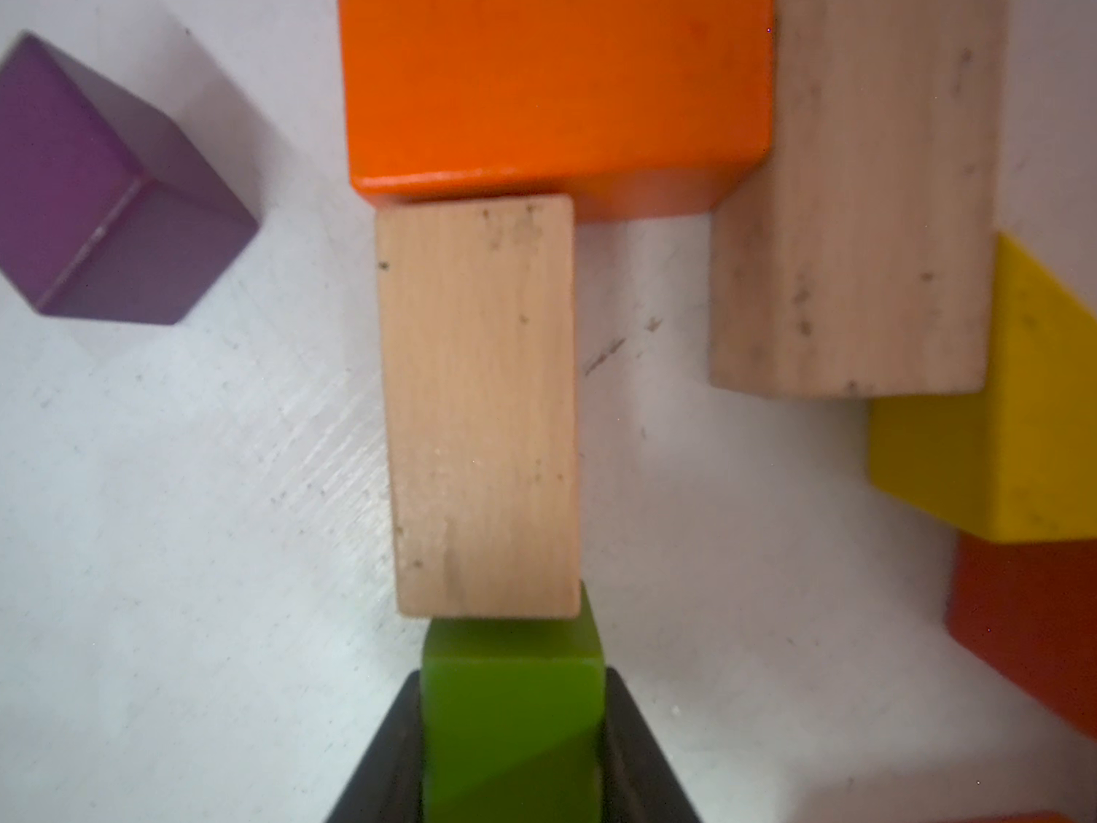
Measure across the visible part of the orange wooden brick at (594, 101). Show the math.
Real span ≈ 5.9 cm
Edges: (345, 101), (772, 101)
Apparent span = 772 - 345 = 427 px
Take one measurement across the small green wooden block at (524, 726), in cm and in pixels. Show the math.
Real span ≈ 2.8 cm
Edges: (423, 726), (602, 726)
Apparent span = 602 - 423 = 179 px
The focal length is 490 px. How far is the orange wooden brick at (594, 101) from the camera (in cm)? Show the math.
Depth = focal length · real span / apparent span = 490 · 5.9 / 427 = 6.8 cm
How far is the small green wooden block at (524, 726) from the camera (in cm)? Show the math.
Depth = focal length · real span / apparent span = 490 · 2.8 / 179 = 7.7 cm
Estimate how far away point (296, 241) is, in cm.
10.1
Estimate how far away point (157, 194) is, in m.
0.079
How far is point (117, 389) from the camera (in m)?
0.108
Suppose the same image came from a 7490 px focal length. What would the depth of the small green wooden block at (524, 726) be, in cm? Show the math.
Depth = focal length · real span / apparent span = 7490 · 2.8 / 179 = 117.2 cm
